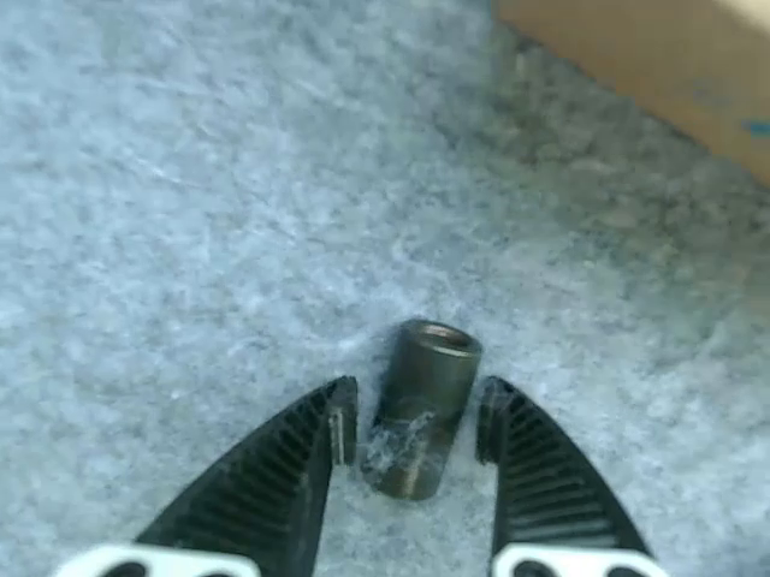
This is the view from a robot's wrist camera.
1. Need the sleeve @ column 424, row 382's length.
3.7cm
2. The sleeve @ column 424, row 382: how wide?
1.7cm
